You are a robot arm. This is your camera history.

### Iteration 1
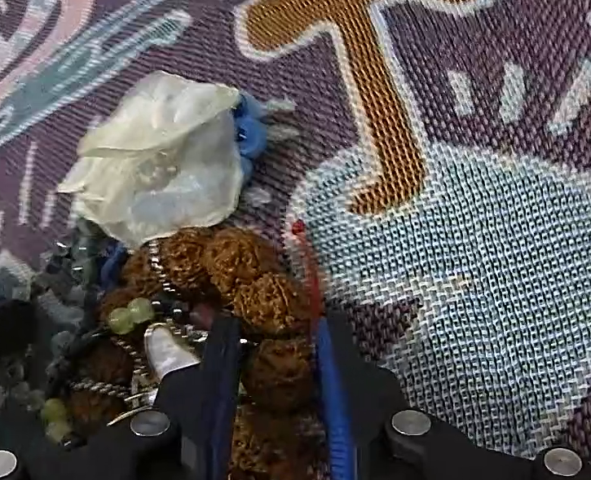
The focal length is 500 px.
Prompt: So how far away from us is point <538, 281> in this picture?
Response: 12.3 centimetres


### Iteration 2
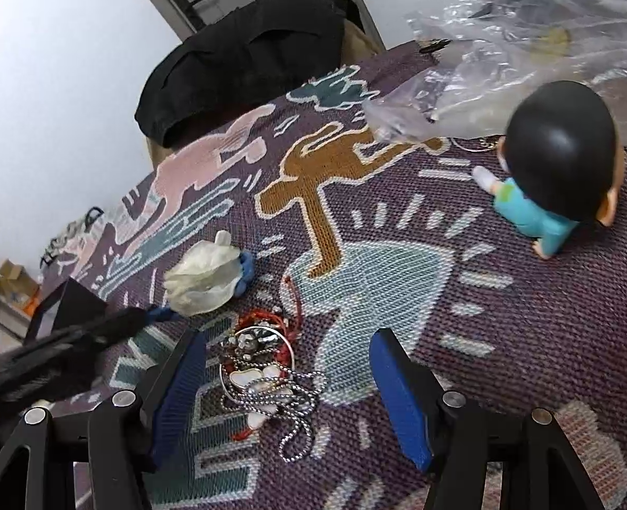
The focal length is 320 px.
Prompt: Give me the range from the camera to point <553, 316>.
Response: 12.5 centimetres

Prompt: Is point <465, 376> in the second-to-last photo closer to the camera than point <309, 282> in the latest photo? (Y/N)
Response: Y

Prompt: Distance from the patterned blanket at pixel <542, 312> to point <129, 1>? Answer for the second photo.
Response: 178.5 centimetres

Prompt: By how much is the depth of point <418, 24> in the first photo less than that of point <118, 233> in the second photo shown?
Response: 26.7 centimetres

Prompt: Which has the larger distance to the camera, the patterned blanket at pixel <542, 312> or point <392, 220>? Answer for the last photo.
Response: point <392, 220>

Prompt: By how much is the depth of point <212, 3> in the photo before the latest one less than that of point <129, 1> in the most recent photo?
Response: 76.0 centimetres

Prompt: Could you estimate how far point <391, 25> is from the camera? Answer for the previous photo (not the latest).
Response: 17.8 centimetres

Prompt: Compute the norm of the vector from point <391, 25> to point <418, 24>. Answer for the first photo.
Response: 1.1 centimetres

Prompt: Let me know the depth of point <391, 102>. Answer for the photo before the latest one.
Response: 16.4 centimetres

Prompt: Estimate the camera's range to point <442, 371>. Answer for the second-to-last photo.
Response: 12.4 centimetres

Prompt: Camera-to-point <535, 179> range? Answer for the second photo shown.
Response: 11.4 centimetres

